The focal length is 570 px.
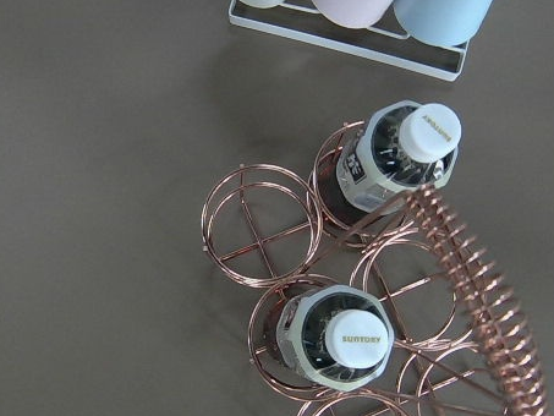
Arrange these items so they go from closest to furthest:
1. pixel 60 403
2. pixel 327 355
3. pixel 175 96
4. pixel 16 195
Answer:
1. pixel 327 355
2. pixel 60 403
3. pixel 16 195
4. pixel 175 96

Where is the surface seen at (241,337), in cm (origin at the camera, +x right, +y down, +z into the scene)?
(-3.2, 11.6, 50.7)

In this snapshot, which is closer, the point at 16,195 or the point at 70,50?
the point at 16,195

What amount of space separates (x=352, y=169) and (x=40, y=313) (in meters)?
0.30

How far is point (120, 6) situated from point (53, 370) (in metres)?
0.36

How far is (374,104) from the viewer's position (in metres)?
0.57

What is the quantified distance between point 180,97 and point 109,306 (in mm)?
210

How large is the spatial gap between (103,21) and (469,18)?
0.34m

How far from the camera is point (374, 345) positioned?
0.35 m

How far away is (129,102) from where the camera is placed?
21.66 inches

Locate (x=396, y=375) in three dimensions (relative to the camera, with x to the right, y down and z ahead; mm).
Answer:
(107, 150, 510)

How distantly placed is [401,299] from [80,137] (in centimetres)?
33.8

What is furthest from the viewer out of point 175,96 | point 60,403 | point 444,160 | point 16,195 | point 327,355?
point 175,96

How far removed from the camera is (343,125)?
0.56m

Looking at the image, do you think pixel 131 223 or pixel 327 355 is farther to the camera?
pixel 131 223

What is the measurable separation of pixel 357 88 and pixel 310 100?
4.9cm

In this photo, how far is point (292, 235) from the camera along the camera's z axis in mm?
532

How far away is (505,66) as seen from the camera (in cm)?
58.9

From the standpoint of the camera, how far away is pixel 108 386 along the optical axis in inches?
19.23

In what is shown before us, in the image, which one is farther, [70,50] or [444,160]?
[70,50]

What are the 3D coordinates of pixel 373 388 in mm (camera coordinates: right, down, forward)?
(86, 160, 502)

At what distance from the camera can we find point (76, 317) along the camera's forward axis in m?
0.50

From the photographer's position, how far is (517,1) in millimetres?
607
